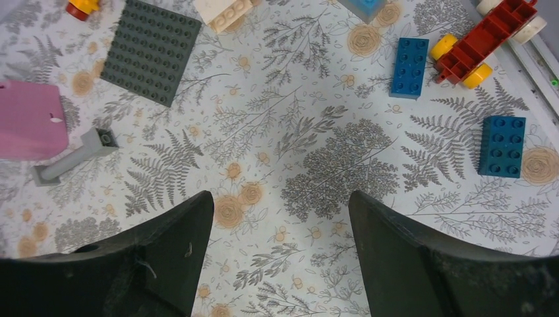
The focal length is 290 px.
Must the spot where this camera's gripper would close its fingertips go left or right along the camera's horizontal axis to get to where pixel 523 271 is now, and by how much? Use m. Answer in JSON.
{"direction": "right", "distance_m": 0.038}

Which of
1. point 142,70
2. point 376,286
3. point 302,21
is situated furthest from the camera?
point 142,70

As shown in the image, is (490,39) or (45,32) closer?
(490,39)

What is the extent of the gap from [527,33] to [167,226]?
1.225ft

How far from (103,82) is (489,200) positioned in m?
0.547

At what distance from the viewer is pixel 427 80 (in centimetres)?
33.1

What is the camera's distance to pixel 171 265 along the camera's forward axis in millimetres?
95

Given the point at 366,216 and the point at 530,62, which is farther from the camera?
the point at 530,62

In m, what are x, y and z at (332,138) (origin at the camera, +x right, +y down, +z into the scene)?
(0.063, -0.029, 0.356)

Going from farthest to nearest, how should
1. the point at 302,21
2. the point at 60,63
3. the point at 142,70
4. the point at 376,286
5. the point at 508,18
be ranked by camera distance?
the point at 60,63, the point at 142,70, the point at 302,21, the point at 508,18, the point at 376,286

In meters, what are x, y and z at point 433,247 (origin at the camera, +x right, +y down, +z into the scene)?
(0.039, 0.022, 0.073)

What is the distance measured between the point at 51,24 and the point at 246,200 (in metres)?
0.438

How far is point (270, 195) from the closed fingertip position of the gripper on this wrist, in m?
0.226

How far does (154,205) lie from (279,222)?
0.187 meters

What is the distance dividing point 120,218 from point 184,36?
28.2cm

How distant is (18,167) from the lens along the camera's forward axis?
18.68 inches

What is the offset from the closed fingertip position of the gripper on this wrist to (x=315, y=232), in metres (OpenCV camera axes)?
(0.043, 0.070, 0.210)

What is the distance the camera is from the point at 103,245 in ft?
0.262

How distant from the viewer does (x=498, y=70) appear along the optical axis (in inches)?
12.39

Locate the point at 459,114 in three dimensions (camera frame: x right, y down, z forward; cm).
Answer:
(20.2, -5.4, 32.3)

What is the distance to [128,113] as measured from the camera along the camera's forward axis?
425 millimetres

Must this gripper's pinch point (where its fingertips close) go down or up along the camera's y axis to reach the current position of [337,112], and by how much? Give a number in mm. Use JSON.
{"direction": "up", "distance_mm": 79}

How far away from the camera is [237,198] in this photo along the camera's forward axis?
15.10 inches

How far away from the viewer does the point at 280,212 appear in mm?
370

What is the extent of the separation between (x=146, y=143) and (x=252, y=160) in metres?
0.167

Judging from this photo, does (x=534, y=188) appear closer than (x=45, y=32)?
Yes

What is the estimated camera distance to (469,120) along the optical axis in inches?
12.62
